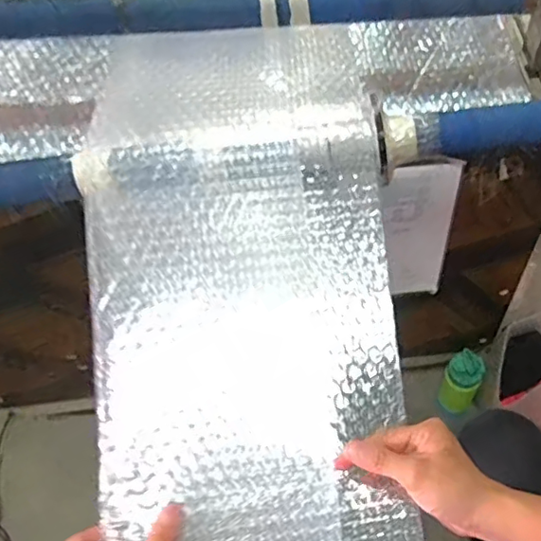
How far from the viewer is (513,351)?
1.05m

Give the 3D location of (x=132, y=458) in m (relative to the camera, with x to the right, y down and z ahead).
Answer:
(-0.098, 0.140, 0.441)

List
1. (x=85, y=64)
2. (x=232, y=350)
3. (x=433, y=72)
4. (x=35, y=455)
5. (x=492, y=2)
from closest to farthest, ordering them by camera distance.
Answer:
(x=232, y=350)
(x=492, y=2)
(x=433, y=72)
(x=85, y=64)
(x=35, y=455)

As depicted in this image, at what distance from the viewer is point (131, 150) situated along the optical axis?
1.657 feet

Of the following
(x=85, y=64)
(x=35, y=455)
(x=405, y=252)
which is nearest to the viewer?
(x=85, y=64)

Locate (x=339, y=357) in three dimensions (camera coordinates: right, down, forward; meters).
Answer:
(0.056, 0.070, 0.449)

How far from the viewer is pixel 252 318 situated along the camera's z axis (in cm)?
46.4

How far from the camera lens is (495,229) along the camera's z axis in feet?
2.50

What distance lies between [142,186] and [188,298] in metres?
0.10

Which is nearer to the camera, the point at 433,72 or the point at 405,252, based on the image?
the point at 433,72

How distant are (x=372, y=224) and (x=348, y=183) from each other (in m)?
0.04

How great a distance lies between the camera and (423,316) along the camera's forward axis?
3.166 ft

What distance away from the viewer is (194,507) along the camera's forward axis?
426 mm

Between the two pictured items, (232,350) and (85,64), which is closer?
(232,350)

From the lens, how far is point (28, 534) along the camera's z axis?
1.22m

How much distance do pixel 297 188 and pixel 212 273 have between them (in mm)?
97

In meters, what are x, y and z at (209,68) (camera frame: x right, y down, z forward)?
(-0.052, -0.196, 0.614)

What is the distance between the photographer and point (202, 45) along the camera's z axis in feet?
2.00

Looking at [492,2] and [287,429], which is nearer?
[287,429]

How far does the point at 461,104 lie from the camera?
61.6cm

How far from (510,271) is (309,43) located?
47.6 centimetres

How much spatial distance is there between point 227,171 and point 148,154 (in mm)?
64

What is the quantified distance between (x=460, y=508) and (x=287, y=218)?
10.26 inches
